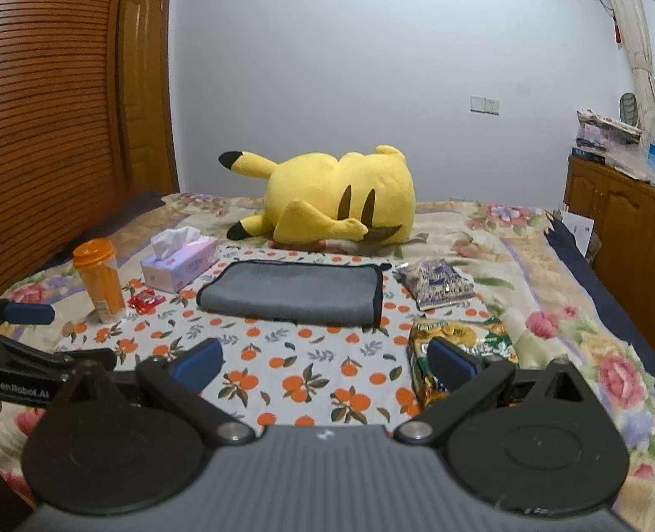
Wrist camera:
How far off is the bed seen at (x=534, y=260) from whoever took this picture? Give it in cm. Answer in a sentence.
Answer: Relative to the camera, the bed seen at (x=534, y=260) sits at a depth of 67.3 centimetres.
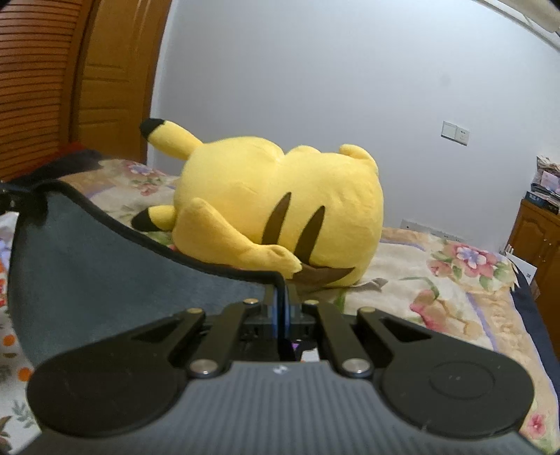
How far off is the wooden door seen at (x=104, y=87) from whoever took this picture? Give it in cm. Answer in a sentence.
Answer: Relative to the camera, the wooden door seen at (x=104, y=87) sits at a depth of 112.8 centimetres.
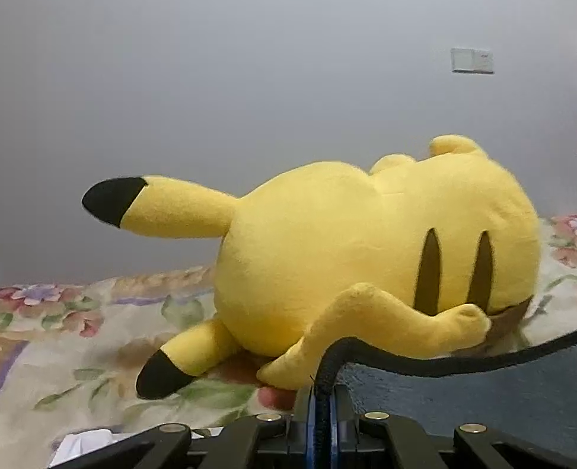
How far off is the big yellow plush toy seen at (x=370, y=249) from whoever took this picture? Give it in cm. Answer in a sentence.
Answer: Relative to the camera, the big yellow plush toy seen at (x=370, y=249) sits at a depth of 43.3 centimetres.
